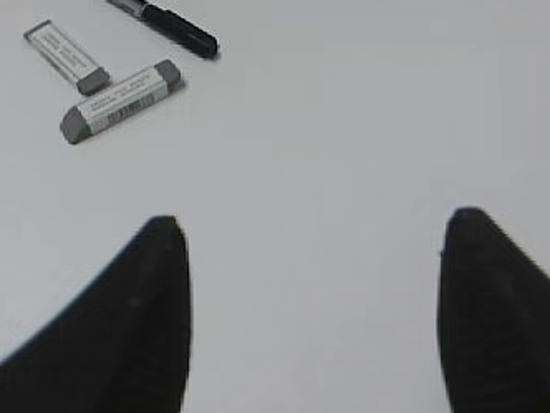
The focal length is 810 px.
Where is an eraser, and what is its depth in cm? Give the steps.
Pixel: (153, 83)
Endpoints: (62, 132), (178, 71)
Apparent size = √((178 - 62)² + (132 - 71)²) = 131 px
Actual size ≈ 6.5 cm
Distance = focal length · actual size / apparent size = 810 · 6.5 / 131 = 40.2 cm
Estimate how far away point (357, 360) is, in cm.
34.2
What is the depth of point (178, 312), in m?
0.108
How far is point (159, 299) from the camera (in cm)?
9.9
